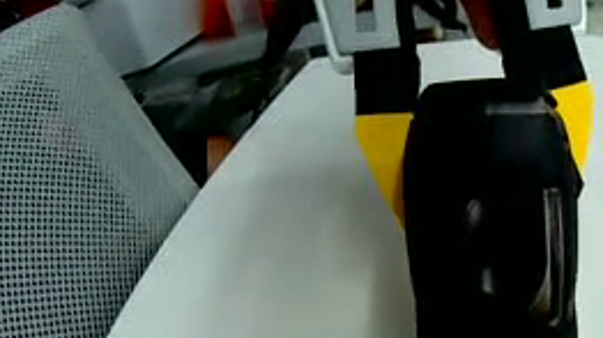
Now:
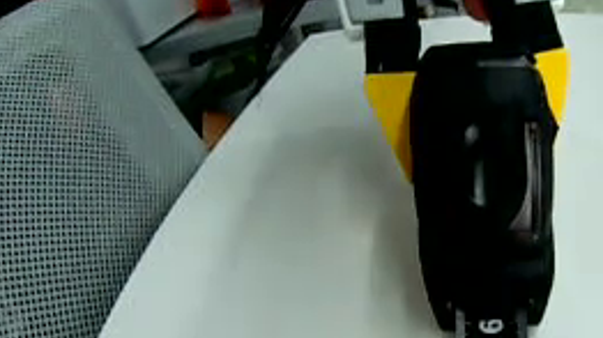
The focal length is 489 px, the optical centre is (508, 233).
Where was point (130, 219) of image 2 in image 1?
[114, 260]
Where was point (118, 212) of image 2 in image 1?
[103, 252]
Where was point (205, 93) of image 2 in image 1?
[210, 116]
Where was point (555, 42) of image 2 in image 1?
[578, 75]
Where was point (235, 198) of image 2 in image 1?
[226, 242]
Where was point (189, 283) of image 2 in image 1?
out of view
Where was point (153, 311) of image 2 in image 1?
out of view
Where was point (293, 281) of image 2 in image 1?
out of view
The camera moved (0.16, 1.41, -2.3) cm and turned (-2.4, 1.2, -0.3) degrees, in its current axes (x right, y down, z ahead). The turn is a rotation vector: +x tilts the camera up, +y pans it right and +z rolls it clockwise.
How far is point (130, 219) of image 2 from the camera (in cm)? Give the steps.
Match in image 1: (114, 260)
Lens distortion: too large to triangulate
Depth by eye ~ 22.8 cm
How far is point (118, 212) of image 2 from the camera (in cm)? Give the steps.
Match in image 1: (103, 252)
Lens distortion: too large to triangulate
Depth by eye ~ 22.0 cm
